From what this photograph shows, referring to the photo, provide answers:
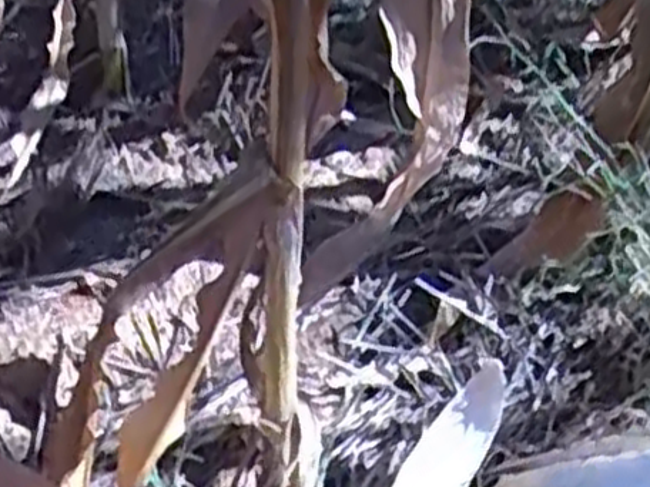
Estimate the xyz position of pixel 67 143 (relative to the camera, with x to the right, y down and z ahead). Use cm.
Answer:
(-31.1, -12.1, 125.4)

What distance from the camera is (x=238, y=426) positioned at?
924 mm

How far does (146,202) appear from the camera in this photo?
1.132 m

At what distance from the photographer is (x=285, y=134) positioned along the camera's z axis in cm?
60.9

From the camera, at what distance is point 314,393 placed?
3.195 ft

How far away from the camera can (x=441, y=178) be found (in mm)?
1210

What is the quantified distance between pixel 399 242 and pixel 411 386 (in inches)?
6.94

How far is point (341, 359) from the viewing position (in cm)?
101.5

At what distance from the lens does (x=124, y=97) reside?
50.63 inches

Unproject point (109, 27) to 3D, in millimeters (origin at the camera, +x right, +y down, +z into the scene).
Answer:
(-256, -256, 1233)

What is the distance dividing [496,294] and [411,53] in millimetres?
382

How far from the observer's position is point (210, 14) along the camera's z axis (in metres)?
0.584

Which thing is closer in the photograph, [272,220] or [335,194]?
[272,220]

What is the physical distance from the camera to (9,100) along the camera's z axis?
1.296 m

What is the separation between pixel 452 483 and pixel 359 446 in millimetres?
111

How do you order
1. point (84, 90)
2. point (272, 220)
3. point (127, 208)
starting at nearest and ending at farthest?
point (272, 220) → point (127, 208) → point (84, 90)

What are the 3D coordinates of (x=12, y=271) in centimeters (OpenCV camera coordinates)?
(-31.6, 2.8, 104.7)

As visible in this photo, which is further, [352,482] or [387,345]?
[387,345]

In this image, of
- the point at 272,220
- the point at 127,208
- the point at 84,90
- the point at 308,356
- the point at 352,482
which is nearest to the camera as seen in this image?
the point at 272,220

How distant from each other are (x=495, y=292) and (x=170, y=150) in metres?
0.405

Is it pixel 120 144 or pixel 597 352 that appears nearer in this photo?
pixel 597 352

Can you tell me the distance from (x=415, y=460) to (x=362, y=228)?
222 mm

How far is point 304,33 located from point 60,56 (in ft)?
2.051
